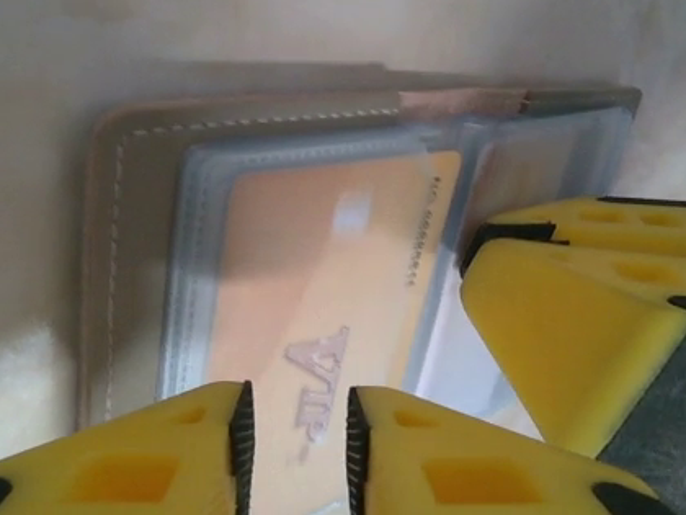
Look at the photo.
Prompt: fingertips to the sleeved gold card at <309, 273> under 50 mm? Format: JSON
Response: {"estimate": true}

